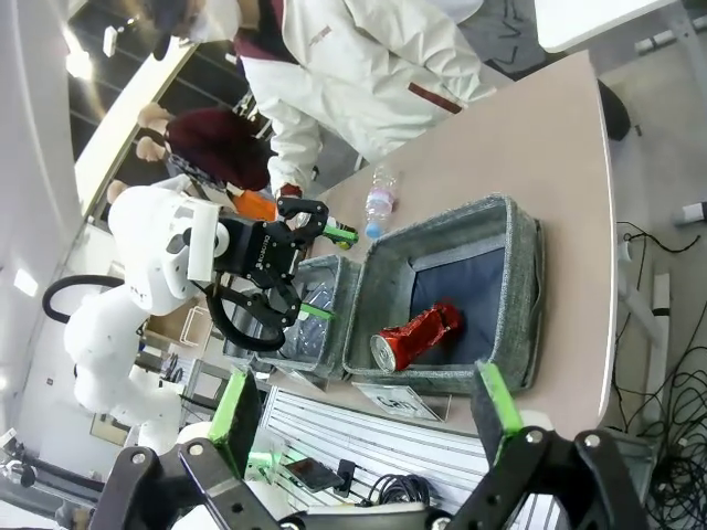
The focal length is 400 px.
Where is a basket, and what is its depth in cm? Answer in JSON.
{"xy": [520, 265], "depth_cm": 41.8}
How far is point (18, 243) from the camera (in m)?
2.731
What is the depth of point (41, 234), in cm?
330.4
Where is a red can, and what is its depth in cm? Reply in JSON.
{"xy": [413, 335], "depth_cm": 49.4}
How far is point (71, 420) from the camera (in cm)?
413.2
